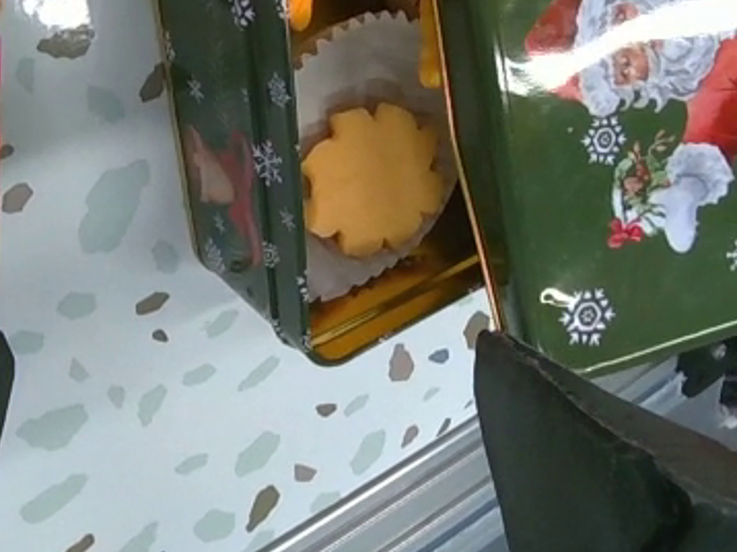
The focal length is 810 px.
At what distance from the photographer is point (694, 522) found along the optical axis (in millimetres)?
77

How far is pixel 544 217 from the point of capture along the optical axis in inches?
7.65

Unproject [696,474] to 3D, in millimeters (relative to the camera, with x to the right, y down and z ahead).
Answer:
(32, 20, 85)

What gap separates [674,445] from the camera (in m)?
0.095

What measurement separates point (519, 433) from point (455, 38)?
9.6cm

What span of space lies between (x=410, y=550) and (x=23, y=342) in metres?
0.232

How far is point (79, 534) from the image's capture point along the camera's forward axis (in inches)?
9.83

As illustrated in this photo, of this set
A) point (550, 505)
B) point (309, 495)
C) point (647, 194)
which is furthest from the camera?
point (309, 495)

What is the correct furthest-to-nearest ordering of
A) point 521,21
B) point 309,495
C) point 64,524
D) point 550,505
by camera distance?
point 309,495
point 64,524
point 521,21
point 550,505

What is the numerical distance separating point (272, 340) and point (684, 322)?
0.123 metres

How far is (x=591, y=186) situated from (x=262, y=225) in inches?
3.11

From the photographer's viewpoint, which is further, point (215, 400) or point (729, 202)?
point (215, 400)

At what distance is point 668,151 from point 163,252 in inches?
5.23

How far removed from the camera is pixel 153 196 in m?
0.210

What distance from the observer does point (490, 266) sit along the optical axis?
20.5 cm

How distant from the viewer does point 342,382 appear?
0.298m

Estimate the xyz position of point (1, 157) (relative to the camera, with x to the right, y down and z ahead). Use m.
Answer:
(-0.086, -0.028, 0.179)

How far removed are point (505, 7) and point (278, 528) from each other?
0.716ft

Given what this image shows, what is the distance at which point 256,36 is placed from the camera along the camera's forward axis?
5.95 inches

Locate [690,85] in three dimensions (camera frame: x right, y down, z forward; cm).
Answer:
(7.6, -4.6, 19.6)

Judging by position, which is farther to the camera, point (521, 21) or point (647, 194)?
point (647, 194)

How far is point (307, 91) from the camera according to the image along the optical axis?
0.695ft

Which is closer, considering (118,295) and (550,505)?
(550,505)
